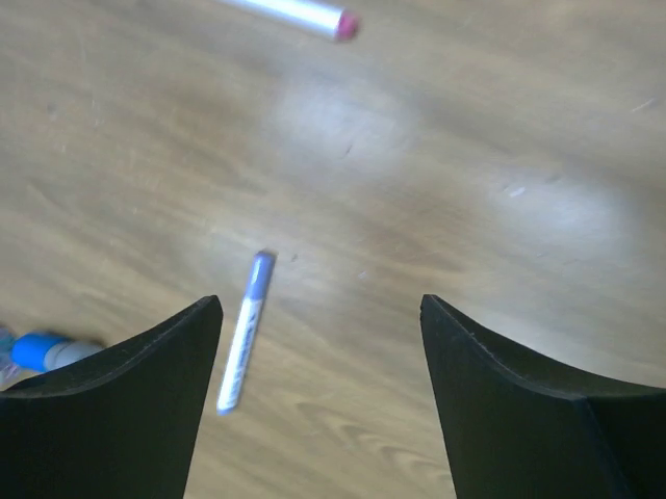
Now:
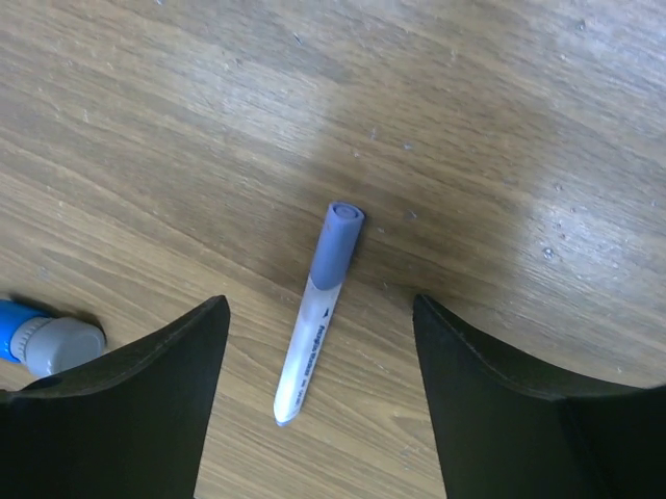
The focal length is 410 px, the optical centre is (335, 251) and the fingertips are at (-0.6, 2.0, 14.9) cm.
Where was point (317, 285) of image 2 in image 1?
[250, 298]
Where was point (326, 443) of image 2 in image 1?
[252, 438]
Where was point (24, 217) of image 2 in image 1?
[78, 273]
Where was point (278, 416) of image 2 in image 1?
[219, 405]
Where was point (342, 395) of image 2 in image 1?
[262, 388]
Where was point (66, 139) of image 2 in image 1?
[120, 223]
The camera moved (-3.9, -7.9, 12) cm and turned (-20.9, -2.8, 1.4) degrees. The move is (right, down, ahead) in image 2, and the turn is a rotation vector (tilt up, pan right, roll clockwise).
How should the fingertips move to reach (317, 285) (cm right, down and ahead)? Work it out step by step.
Same point in image 1: (250, 298)
Lens distortion: small
Corrected for the turn = (250, 298) rotated by (20.9, 2.8, -1.4) degrees = (268, 148)
Disparity in y = 148 - 285 = -137 px
Pixels from centre = 148 - 251 = -103 px
Depth = (focal length * move down - pixels from centre * move ahead) / disparity = (410 * (-7.9) - (-103) * 12) / (-137) = (-3239 - (-1236)) / (-137) = -2003 / (-137) = 14.6 cm
Right of the camera = (x - centre x) * depth / focal length = (317 - 335) * 14.6 / 410 = -0.6 cm
Down from the camera = (y - centre y) * depth / focal length = (285 - 251) * 14.6 / 410 = 1.2 cm
Offset = (right, down, depth) - fingertips = (-0.6, 1.2, 14.6) - (-0.6, 2.0, 14.9) = (0.0, -0.8, -0.3) cm
Would the fingertips close on that exact spot? yes
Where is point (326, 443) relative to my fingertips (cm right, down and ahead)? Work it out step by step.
Same point in image 1: (252, 438)
Lens distortion: small
Corrected for the turn = (252, 438) rotated by (20.9, 2.8, -1.4) degrees = (282, 278)
Disparity in y = 278 - 443 = -165 px
Pixels from centre = 278 - 251 = 27 px
Depth = (focal length * move down - pixels from centre * move ahead) / disparity = (410 * (-7.9) - 27 * 12) / (-165) = (-3239 - 324) / (-165) = -3563 / (-165) = 21.6 cm
Right of the camera = (x - centre x) * depth / focal length = (326 - 335) * 21.6 / 410 = -0.5 cm
Down from the camera = (y - centre y) * depth / focal length = (443 - 251) * 21.6 / 410 = 10.1 cm
Offset = (right, down, depth) - fingertips = (-0.5, 10.1, 21.6) - (-0.6, 2.0, 14.9) = (0.1, 8.1, 6.7) cm
Would the fingertips close on that exact spot? no
